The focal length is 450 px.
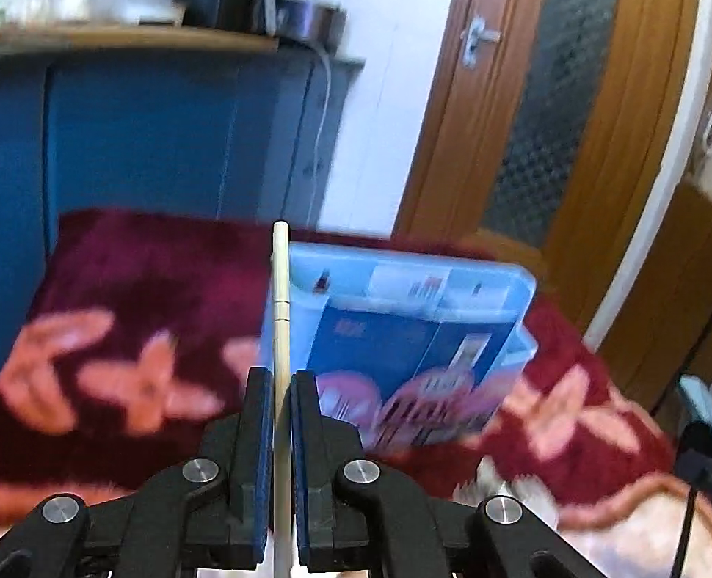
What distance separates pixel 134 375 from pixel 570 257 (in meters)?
1.58

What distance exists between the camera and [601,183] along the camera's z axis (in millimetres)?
1397

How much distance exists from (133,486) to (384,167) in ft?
4.99

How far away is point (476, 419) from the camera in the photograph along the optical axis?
1.067 feet

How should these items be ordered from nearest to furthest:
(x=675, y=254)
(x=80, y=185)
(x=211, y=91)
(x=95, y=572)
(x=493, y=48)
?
(x=95, y=572)
(x=80, y=185)
(x=211, y=91)
(x=675, y=254)
(x=493, y=48)

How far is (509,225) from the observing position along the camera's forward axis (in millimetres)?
1567

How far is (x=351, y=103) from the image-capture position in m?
1.54

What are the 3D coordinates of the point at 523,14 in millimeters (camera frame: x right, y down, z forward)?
(590, -878, 1222)

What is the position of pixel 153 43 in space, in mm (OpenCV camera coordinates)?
(-280, -353, 532)

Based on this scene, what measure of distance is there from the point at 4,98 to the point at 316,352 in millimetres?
459

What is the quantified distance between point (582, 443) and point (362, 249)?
343mm

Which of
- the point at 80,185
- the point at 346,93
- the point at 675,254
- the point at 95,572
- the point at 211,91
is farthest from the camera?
the point at 346,93

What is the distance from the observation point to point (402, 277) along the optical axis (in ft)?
1.00

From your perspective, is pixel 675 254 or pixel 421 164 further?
pixel 421 164

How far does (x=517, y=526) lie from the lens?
0.07 metres

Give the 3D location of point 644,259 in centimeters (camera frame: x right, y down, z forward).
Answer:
(102.2, -8.6, 135.9)

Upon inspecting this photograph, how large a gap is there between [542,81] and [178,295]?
140.9 cm

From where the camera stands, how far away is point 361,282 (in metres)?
0.30

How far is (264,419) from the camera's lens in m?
0.10

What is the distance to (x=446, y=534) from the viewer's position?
7.3cm

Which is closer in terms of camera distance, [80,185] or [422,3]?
[80,185]

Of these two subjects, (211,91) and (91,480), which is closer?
(91,480)

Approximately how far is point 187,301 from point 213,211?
636mm
